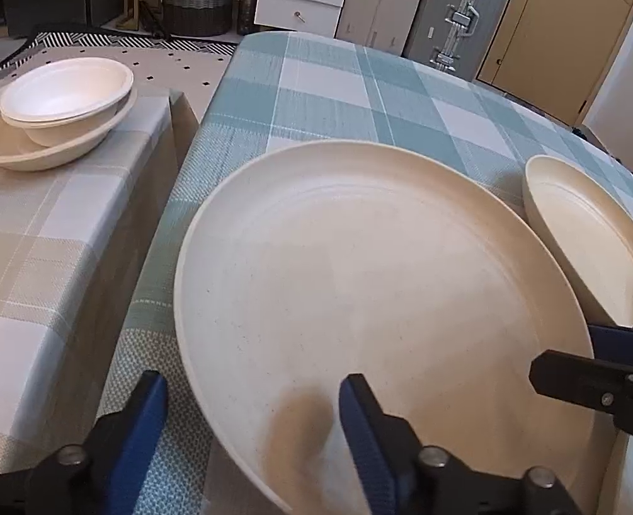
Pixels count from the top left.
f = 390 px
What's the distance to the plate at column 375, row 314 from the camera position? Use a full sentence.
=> In this image, the depth of the plate at column 375, row 314 is roughly 19.3 centimetres.
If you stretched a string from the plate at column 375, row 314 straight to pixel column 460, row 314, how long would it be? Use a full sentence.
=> The 3D distance between the plate at column 375, row 314 and pixel column 460, row 314 comes to 5.2 centimetres.
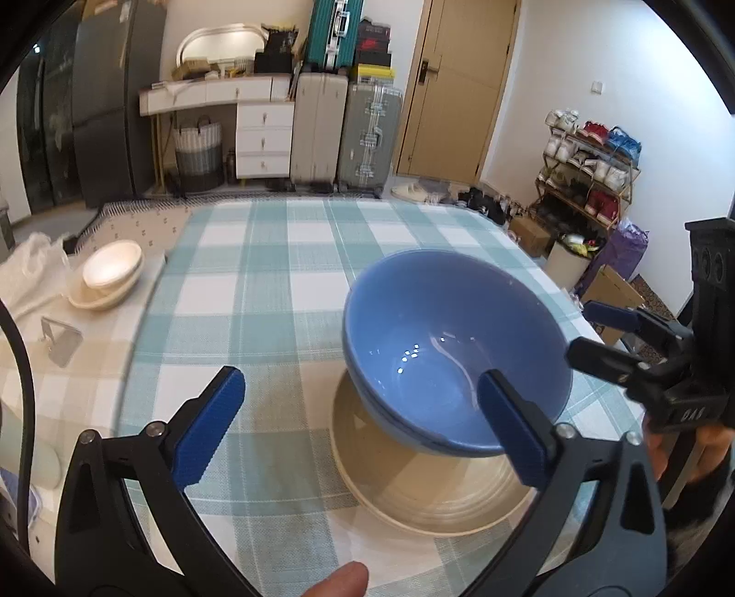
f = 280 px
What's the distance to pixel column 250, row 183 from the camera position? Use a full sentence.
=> In this image, the depth of pixel column 250, row 183 is roughly 207.3 centimetres.
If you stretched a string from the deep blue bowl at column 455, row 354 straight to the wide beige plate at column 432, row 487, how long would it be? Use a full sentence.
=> The 3D distance between the deep blue bowl at column 455, row 354 and the wide beige plate at column 432, row 487 comes to 14.2 centimetres.
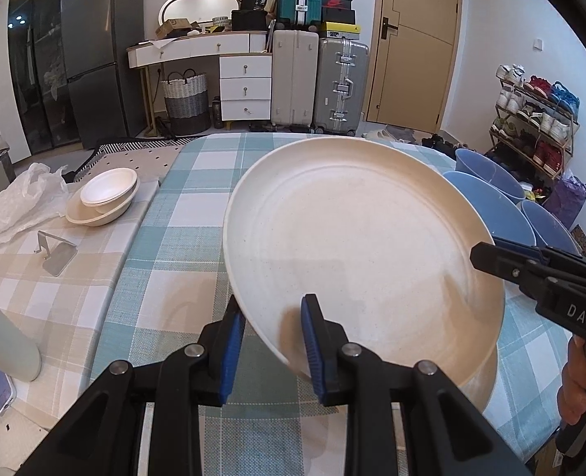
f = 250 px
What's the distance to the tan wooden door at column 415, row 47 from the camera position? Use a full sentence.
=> In this image, the depth of the tan wooden door at column 415, row 47 is roughly 199.9 centimetres.
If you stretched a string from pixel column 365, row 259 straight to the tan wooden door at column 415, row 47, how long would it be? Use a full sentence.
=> The 3D distance between pixel column 365, row 259 and the tan wooden door at column 415, row 47 comes to 310.6 centimetres.
